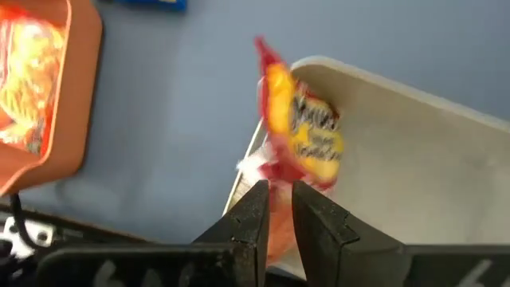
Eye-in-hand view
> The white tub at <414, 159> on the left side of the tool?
No
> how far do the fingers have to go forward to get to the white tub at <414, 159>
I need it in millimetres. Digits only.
112
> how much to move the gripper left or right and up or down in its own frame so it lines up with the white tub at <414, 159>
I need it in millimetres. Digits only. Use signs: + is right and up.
(128, -33)
